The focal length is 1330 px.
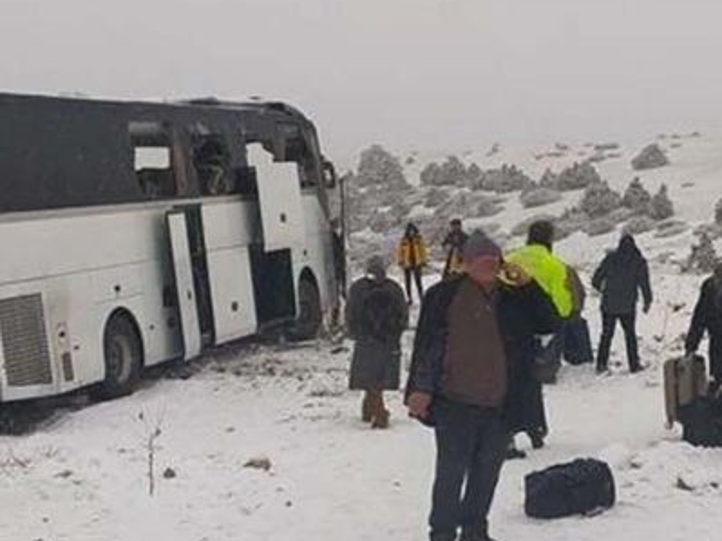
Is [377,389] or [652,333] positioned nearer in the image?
[377,389]

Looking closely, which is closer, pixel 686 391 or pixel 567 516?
pixel 567 516

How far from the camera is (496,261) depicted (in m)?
7.63

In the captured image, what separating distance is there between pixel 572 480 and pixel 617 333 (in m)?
9.84

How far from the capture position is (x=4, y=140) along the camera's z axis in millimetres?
12902

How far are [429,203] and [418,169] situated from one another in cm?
1305

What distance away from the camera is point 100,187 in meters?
14.7

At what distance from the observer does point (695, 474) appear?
31.1 feet

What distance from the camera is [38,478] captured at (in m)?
9.94

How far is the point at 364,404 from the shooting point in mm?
12705

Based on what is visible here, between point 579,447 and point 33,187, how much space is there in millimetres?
5999

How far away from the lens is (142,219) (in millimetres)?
15550

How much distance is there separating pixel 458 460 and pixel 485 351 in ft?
2.09

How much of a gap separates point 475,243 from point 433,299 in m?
0.40

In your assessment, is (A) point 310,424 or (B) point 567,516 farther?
(A) point 310,424

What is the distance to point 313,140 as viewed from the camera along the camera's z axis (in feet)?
69.8

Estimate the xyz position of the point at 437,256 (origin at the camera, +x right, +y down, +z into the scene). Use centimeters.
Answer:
(218, -42, 3834)

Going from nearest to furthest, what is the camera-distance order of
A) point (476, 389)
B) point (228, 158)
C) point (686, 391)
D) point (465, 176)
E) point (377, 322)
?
point (476, 389), point (686, 391), point (377, 322), point (228, 158), point (465, 176)

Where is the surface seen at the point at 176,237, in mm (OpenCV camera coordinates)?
(-2231, -394, 16046)

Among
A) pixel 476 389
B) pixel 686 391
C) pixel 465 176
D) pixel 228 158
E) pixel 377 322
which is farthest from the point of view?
pixel 465 176

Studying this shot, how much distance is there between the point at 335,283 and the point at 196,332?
17.2ft

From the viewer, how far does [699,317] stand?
38.3ft

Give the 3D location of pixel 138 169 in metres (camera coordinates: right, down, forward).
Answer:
(-2.62, -1.19, 15.60)
